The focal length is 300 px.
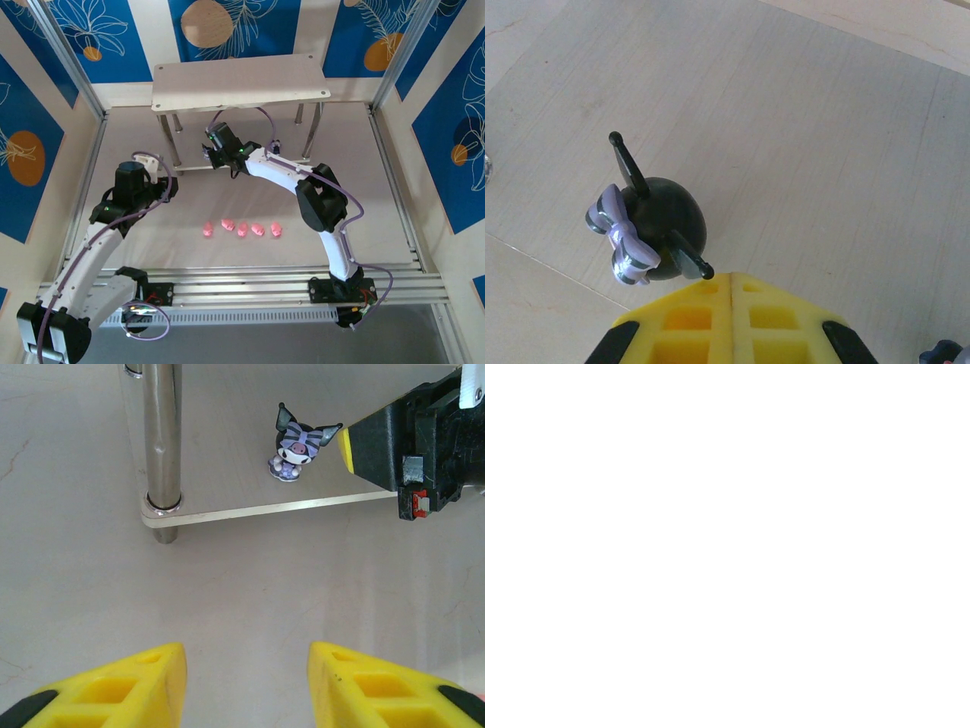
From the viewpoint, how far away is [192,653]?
262mm

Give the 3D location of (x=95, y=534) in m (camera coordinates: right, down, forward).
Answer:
(-0.142, -0.012, 0.290)

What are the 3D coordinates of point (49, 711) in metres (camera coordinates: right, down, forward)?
(-0.037, 0.032, 0.057)

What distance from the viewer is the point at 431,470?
16.1cm

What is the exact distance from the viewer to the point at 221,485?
26.5 cm

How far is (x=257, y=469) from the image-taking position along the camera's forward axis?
0.28 meters

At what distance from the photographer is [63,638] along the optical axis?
24.6 centimetres

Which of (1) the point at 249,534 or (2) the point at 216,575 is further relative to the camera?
(1) the point at 249,534

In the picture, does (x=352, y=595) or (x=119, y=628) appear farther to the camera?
(x=352, y=595)

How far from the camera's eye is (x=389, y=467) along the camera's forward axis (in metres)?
0.20

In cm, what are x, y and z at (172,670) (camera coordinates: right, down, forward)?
(-1.9, 3.3, 7.9)

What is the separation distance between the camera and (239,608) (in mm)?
289

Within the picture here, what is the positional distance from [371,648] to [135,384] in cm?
35.1

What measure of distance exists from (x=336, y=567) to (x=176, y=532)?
0.578 feet

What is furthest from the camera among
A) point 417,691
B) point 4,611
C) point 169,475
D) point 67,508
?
point 67,508

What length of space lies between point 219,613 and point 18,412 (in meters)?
0.31

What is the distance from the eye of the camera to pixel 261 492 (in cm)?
27.0

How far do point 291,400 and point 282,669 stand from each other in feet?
0.92

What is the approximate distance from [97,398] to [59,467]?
0.354ft

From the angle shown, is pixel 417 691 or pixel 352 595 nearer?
pixel 417 691

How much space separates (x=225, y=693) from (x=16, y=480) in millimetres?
286

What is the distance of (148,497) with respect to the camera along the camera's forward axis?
239 mm

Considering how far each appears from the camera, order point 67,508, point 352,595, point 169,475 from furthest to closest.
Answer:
point 352,595 > point 67,508 > point 169,475
